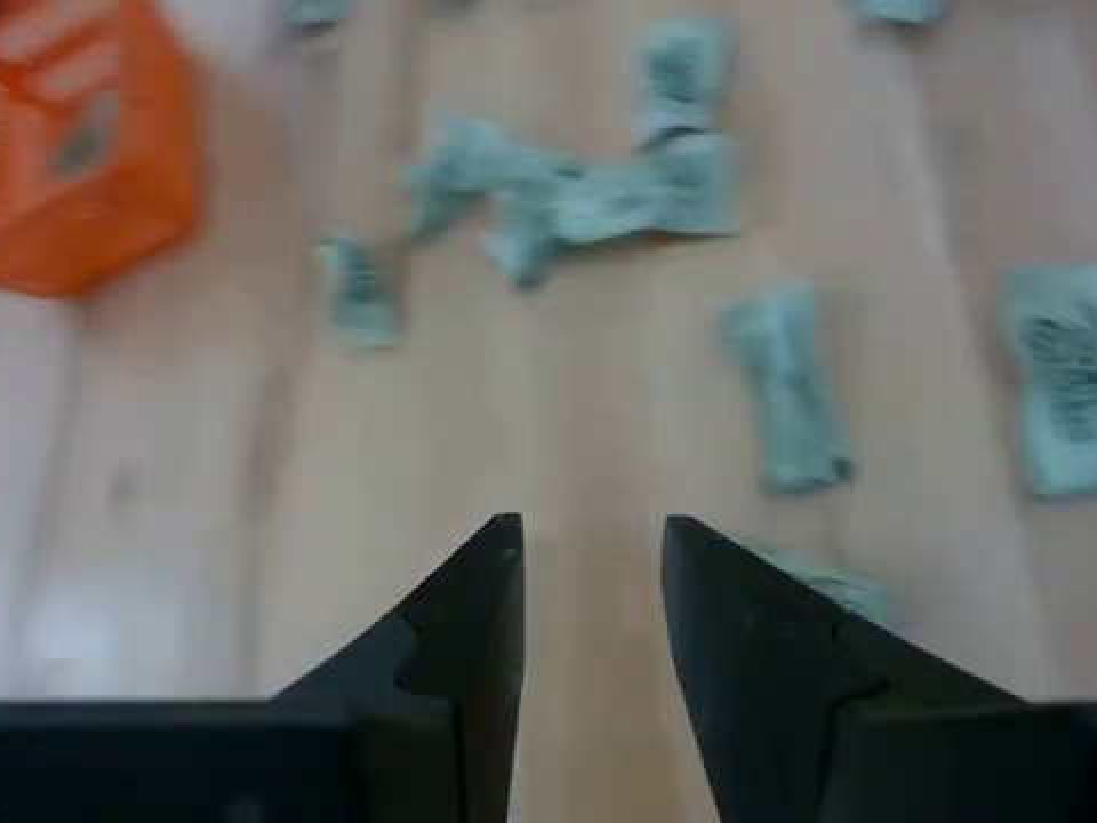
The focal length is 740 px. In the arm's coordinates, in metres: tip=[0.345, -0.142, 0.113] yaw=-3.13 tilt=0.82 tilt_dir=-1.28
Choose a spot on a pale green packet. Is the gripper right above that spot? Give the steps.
Pale green packet: pixel (1093, 426)
Where the gripper would land: (676, 642)
Gap right in the image ≈ 0.107 m
Gap up in the image ≈ 0.044 m
Image right, in the arm's axes = (cos(yaw), sin(yaw)) = (cos(-3.13), sin(-3.13)) = (-1.000, -0.012)
Image up, in the arm's axes = (-sin(yaw), cos(yaw)) = (0.012, -1.000)
Move = gap right · image right + gap up · image up = 0.107 · (-1.000, -0.012) + 0.044 · (0.012, -1.000) = (-0.106, -0.045) m
Goal = tip + move = (0.345, -0.142) + (-0.106, -0.045) = (0.239, -0.187) m
Length of the move = √((-0.106)² + (-0.045)²) = 0.115 m
Lined up (within 0.02 m)? 0.115 ≥ 0.02, so no
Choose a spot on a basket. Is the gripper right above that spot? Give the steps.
Basket: pixel (30, 147)
Where the gripper would land: (676, 642)
Gap right in the image ≈ -0.303 m
Gap up in the image ≈ 0.254 m
Image right, in the arm's axes = (cos(yaw), sin(yaw)) = (cos(-3.13), sin(-3.13)) = (-1.000, -0.012)
Image up, in the arm's axes = (-sin(yaw), cos(yaw)) = (0.012, -1.000)
Move = gap right · image right + gap up · image up = -0.303 · (-1.000, -0.012) + 0.254 · (0.012, -1.000) = (0.306, -0.250) m
Goal = tip + move = (0.345, -0.142) + (0.306, -0.250) = (0.651, -0.392) m
Length of the move = √(0.306² + (-0.250)²) = 0.395 m
Lined up (within 0.02 m)? 0.395 ≥ 0.02, so no
